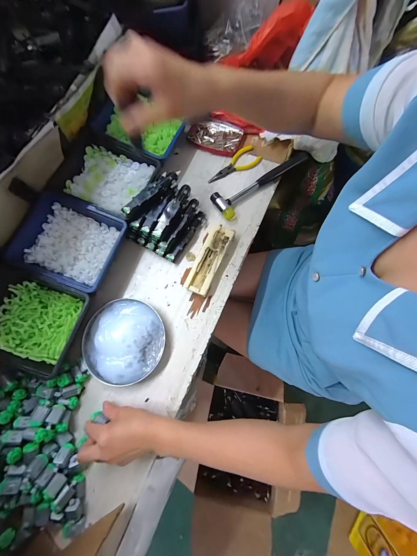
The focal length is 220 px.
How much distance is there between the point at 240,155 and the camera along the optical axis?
49.2 centimetres

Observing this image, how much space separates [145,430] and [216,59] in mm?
773

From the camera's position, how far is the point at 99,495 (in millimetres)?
339

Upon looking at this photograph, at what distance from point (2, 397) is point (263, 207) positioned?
0.585 meters

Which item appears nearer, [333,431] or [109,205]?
[333,431]

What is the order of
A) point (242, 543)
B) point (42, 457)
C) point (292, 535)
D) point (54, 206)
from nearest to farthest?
point (42, 457)
point (54, 206)
point (242, 543)
point (292, 535)

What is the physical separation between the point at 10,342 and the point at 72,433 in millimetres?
183

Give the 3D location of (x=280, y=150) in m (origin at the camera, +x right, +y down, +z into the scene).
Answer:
(0.163, -0.289, 0.491)

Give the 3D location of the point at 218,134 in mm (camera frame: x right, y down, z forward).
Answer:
(23, -337, 511)

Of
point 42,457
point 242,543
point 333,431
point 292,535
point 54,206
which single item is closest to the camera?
point 333,431

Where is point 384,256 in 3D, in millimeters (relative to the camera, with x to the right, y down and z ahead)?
(190, -23, 234)

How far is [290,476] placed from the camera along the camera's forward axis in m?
0.268

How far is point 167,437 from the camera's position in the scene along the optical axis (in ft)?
0.999

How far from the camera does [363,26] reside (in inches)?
14.28

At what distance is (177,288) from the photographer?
1.382ft

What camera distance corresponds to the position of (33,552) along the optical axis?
341 millimetres

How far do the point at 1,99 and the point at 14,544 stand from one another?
654 mm

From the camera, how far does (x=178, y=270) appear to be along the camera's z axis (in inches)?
16.96

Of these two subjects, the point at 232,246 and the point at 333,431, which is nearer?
the point at 333,431

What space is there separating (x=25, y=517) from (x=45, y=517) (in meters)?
0.027

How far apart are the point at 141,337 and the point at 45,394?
0.176 metres

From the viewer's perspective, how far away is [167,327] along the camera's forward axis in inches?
15.78

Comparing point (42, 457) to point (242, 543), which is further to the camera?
point (242, 543)
